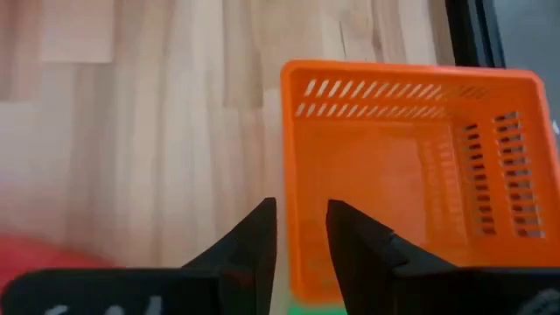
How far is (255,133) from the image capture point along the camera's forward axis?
0.19 meters

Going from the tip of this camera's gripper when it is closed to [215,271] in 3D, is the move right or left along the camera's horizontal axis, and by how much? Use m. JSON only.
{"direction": "left", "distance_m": 0.019}

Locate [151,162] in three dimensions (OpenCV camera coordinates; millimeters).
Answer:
(-78, 2, 174)

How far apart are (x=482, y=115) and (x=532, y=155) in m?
0.04

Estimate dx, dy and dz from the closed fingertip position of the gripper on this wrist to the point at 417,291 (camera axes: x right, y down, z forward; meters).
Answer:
(0.014, 0.005, -0.058)

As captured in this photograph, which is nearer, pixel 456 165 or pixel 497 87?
pixel 497 87

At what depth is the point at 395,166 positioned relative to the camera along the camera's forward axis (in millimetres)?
195

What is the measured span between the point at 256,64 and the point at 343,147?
0.08m

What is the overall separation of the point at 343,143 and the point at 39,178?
0.19 metres

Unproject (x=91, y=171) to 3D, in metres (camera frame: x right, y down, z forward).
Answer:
(-0.112, 0.007, 0.168)

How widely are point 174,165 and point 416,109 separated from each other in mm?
160

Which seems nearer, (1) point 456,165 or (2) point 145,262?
(2) point 145,262

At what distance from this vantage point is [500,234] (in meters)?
0.18

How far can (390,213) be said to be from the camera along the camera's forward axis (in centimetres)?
18.9

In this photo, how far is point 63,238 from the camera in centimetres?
16.2

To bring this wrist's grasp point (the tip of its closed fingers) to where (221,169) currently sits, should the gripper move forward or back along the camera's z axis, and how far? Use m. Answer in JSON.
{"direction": "forward", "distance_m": 0.071}

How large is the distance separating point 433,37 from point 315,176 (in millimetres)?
149

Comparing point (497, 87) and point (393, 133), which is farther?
point (393, 133)

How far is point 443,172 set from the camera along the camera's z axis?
0.20 metres

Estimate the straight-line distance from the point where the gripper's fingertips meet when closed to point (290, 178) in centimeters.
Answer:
2.8

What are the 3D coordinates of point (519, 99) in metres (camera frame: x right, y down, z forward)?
(0.140, -0.035, 0.164)

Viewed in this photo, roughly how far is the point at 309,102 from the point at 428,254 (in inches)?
4.83

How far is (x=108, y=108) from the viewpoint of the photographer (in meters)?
0.17

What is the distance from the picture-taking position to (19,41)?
0.17 m

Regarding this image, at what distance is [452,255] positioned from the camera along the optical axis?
0.618 feet
